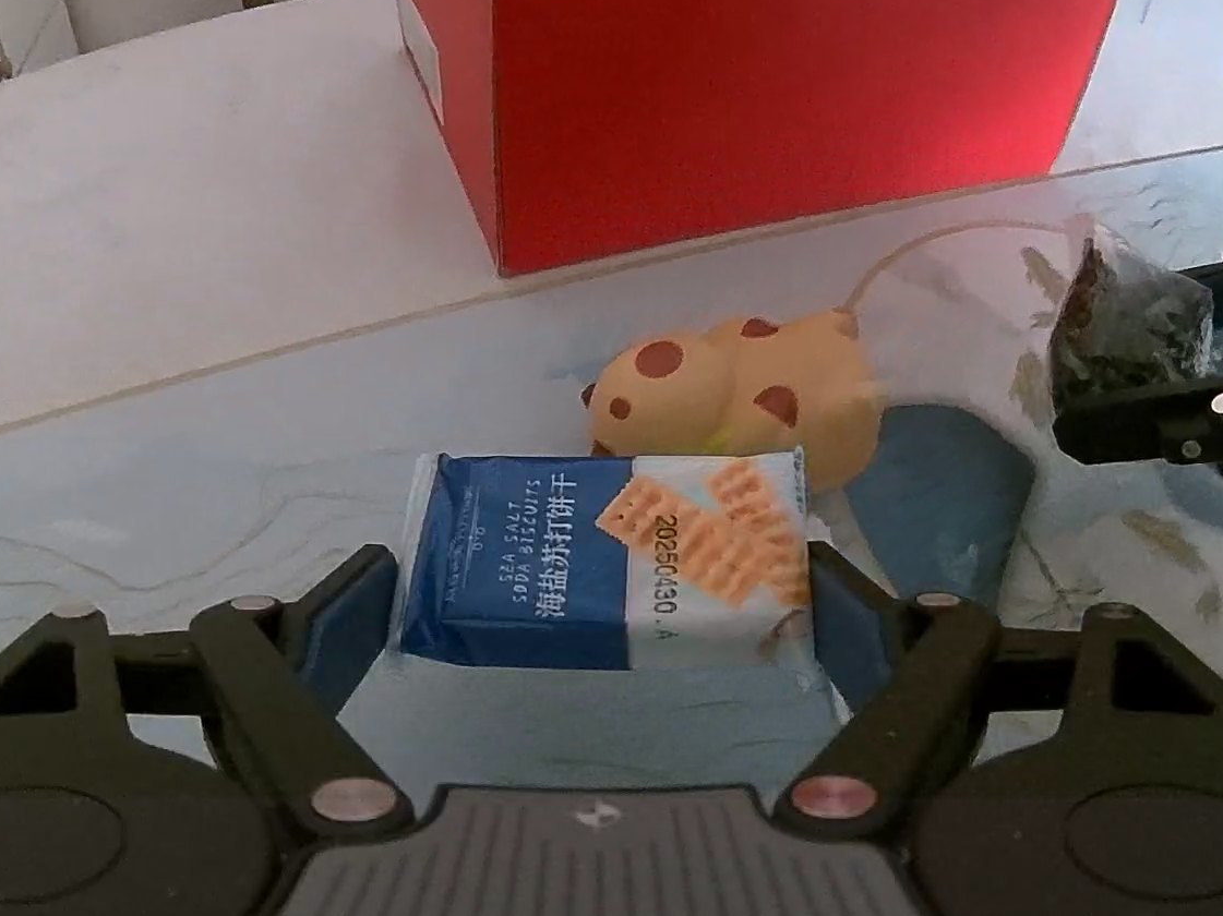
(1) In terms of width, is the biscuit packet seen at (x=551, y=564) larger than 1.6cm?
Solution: Yes.
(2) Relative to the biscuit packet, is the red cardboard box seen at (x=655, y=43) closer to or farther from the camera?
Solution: Farther.
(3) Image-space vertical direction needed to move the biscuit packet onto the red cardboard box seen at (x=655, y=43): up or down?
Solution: Up.
